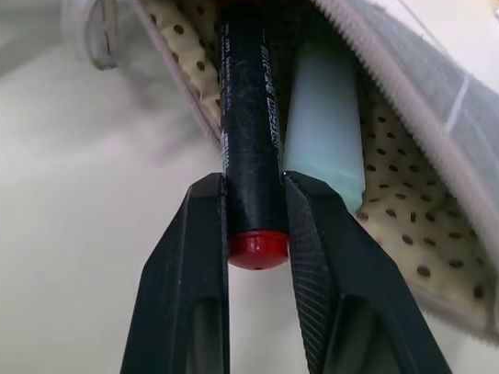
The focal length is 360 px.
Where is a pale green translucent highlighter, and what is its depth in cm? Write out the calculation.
Pixel: (322, 135)
Opposite edges: (287, 128), (359, 128)
Size in the image = 359 - 287 = 72 px
Actual size ≈ 2.5 cm
Distance = focal length * actual size / size in the image = 360 * 2.5 / 72 = 12.5 cm
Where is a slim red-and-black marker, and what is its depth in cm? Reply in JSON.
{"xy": [250, 153], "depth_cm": 9.9}
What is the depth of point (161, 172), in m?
0.149
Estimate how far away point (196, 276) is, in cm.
6.1
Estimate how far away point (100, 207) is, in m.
0.136
